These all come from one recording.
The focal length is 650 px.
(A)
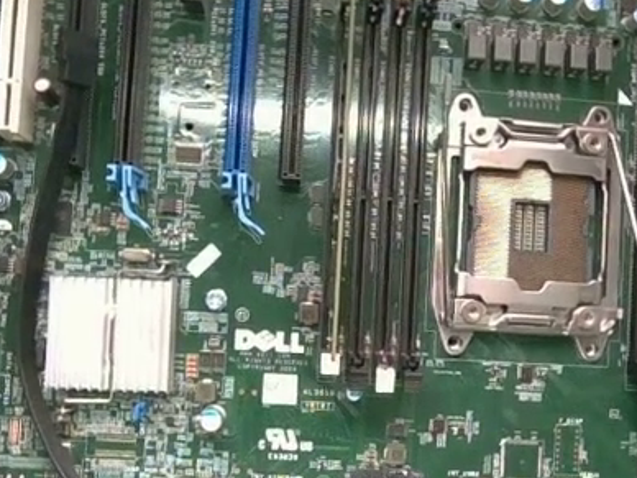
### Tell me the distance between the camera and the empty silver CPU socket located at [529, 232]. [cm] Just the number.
25.4

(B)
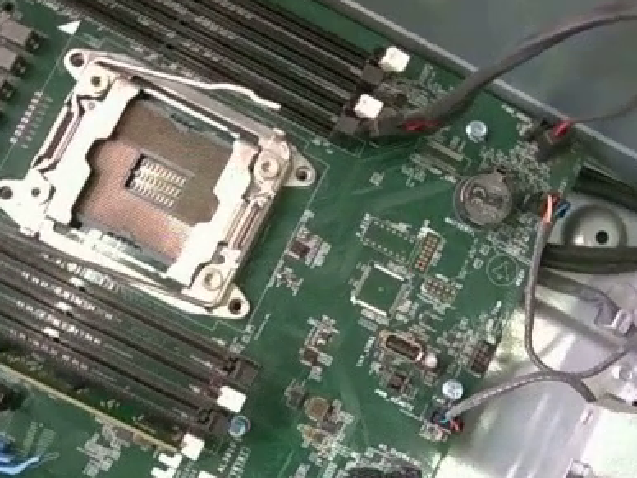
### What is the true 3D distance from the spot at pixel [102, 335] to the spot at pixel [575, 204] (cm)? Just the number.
19.7

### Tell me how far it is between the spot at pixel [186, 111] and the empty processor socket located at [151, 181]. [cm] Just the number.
2.9

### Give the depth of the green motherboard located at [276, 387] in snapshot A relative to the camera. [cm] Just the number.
24.5

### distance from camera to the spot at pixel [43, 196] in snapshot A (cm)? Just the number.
23.6

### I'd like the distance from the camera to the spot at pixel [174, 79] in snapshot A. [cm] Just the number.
25.7

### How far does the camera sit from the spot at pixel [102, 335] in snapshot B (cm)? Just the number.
23.6

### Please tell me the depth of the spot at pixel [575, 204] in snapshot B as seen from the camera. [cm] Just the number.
27.2

